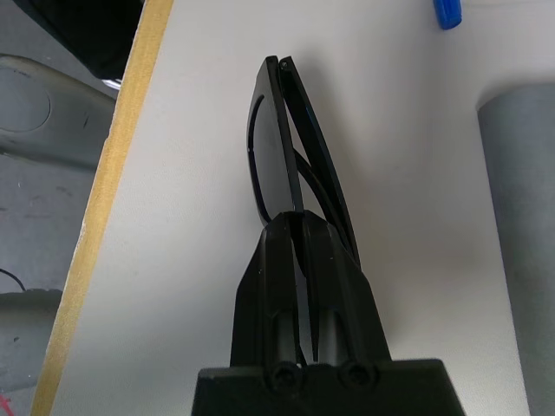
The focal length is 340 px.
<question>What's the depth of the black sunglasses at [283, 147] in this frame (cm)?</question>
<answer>about 12.0 centimetres</answer>
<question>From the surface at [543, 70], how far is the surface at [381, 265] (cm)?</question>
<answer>about 13.3 centimetres</answer>
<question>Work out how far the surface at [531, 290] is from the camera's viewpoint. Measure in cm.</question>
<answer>about 14.3 centimetres</answer>
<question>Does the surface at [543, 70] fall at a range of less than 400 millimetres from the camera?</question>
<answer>yes</answer>
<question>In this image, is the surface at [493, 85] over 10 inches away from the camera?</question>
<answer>no</answer>
